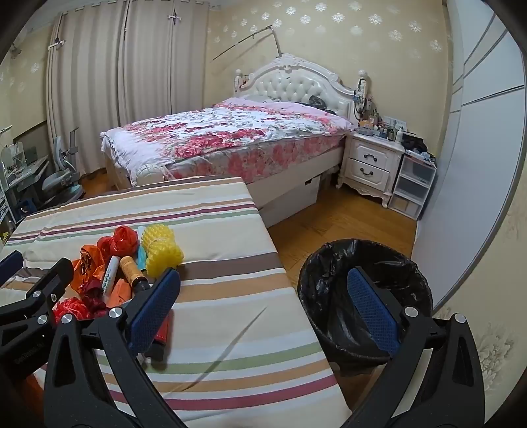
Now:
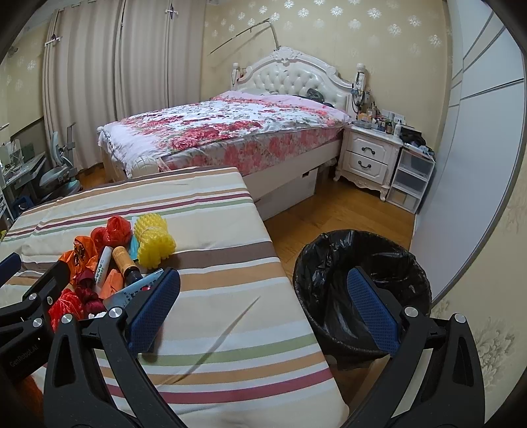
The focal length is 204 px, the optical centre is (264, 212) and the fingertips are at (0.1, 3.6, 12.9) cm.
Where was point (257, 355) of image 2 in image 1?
[264, 363]
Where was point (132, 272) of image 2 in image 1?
[141, 282]
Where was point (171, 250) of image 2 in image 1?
[178, 260]
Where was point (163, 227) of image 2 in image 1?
[171, 238]
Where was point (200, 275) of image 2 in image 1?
[207, 286]
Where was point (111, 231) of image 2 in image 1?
[118, 241]
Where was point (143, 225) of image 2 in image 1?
[151, 236]
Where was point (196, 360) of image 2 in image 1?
[204, 368]
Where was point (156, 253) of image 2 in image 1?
[164, 264]
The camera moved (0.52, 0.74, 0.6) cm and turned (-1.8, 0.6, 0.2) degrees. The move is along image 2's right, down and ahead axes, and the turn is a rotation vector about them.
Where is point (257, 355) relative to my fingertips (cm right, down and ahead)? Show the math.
In image 1: (264, 363)
Lens distortion: too large to triangulate
Depth ≈ 15.0 cm
Right of the camera ≈ -0.6 cm
Down from the camera ≈ 12.8 cm
From the fingertips = (right, down, depth) - fingertips = (-0.6, 12.8, 15.0) - (0.1, 3.6, 12.9) = (-0.7, 9.2, 2.1) cm
Between the fingers? no
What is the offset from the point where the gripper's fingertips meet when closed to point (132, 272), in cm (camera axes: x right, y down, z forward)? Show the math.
In image 1: (141, 282)
Lens distortion: too large to triangulate
Depth ≈ 19.2 cm
Right of the camera ≈ -15.3 cm
Down from the camera ≈ 7.0 cm
From the fingertips = (right, down, depth) - fingertips = (-15.3, 7.0, 19.2) - (0.1, 3.6, 12.9) = (-15.4, 3.4, 6.3) cm
Between the fingers? no
